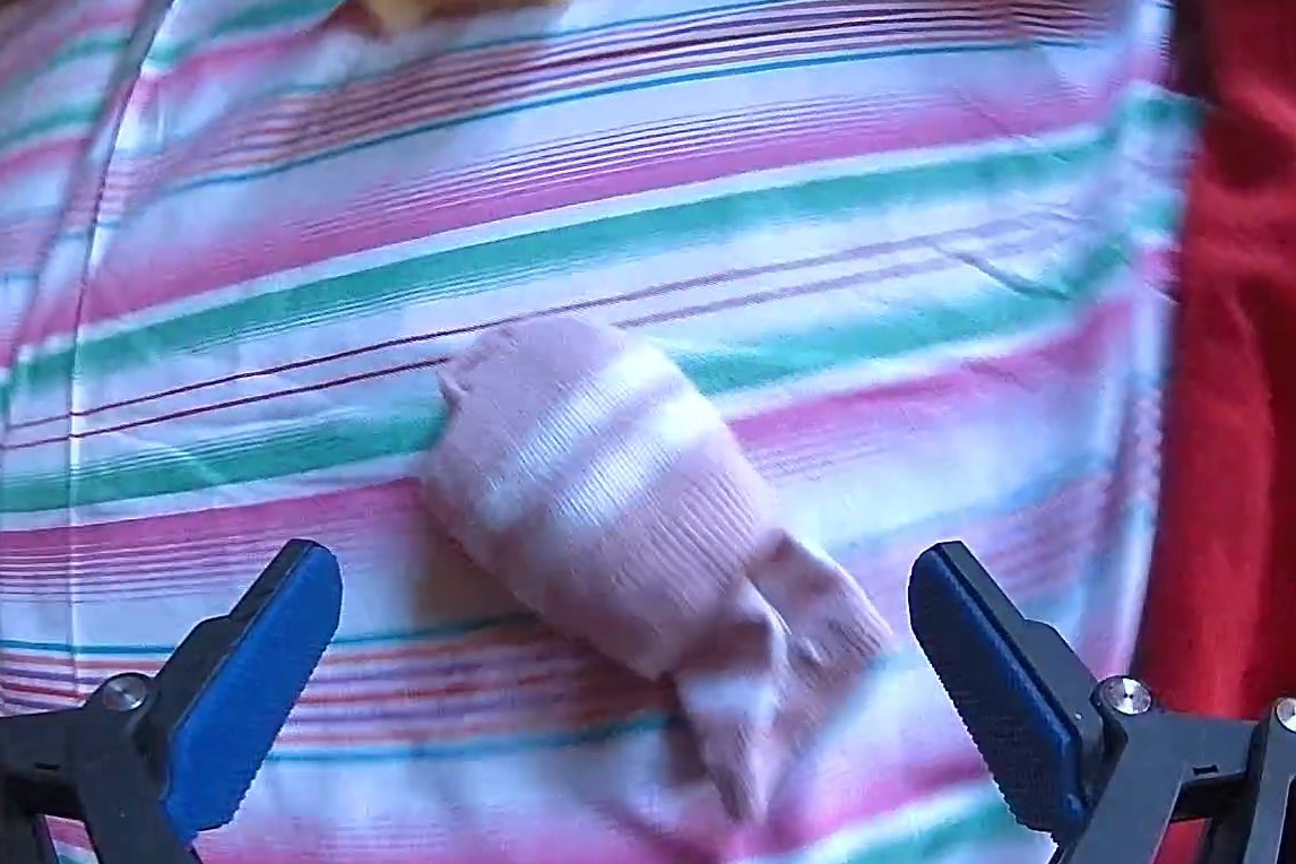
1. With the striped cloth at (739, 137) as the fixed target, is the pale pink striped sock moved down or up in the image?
Up.
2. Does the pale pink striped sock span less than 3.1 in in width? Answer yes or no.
Yes.
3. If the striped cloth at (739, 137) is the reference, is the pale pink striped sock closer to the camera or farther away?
Closer.
